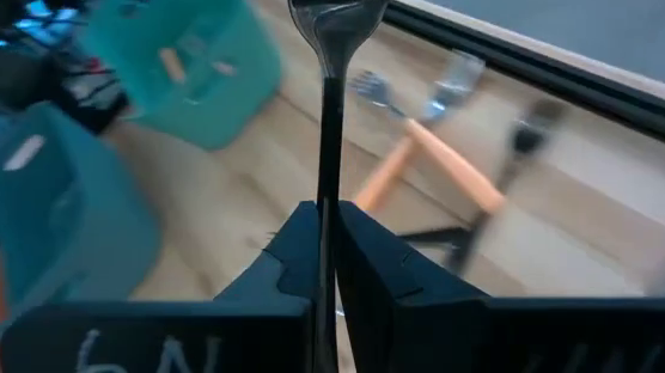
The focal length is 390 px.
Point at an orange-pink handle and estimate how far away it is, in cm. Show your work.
Position in the image: (470, 179)
Endpoints: (409, 118), (498, 207)
Apparent size = √((498 - 409)² + (207 - 118)²) = 126 px
Physical size ≈ 10.8 cm
Distance from the camera = focal length · physical size / apparent size = 390 · 10.8 / 126 = 33.4 cm
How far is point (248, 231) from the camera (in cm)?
41.6
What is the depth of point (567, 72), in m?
0.31
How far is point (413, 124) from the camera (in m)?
0.35
